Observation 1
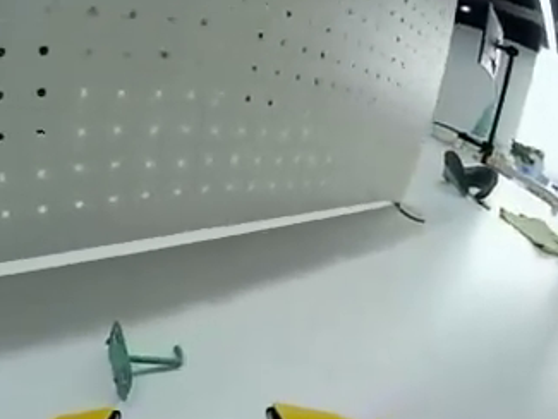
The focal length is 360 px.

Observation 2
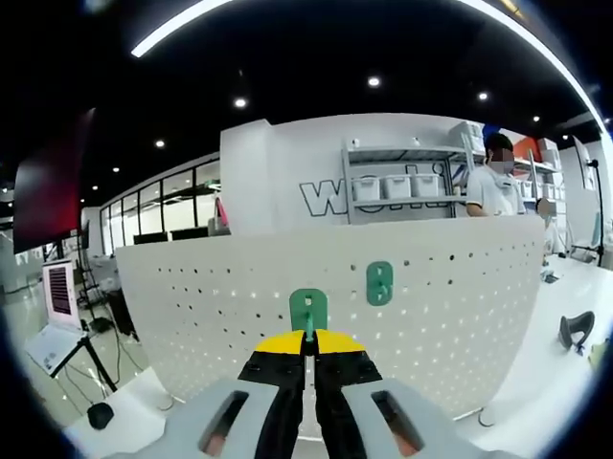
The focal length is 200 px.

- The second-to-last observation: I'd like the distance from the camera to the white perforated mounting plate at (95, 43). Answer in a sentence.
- Seen from the camera, the white perforated mounting plate at (95, 43) lies at a depth of 17.9 cm.
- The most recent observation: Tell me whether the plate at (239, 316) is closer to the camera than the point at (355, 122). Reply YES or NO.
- YES
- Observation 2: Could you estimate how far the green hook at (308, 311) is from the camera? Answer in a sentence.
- Along the camera's viewing axis, the green hook at (308, 311) is 12.7 cm out.
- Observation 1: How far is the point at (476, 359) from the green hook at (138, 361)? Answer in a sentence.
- The straight-line distance between the point at (476, 359) and the green hook at (138, 361) is 27.8 cm.
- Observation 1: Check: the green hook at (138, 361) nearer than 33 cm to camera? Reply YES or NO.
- YES
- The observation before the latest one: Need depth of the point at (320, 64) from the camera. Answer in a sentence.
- Along the camera's viewing axis, the point at (320, 64) is 31.5 cm out.
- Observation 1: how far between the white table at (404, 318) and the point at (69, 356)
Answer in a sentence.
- Measured in 3D, the distance from the white table at (404, 318) to the point at (69, 356) is 26.3 cm.
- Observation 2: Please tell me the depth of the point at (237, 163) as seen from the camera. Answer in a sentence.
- Judging by eye, the point at (237, 163) is 246.1 cm from the camera.
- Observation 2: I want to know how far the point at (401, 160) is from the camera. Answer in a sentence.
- The camera is separated from the point at (401, 160) by 224.3 cm.
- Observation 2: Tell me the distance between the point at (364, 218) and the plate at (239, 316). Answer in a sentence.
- The point at (364, 218) and the plate at (239, 316) sit about 236.3 cm from each other.
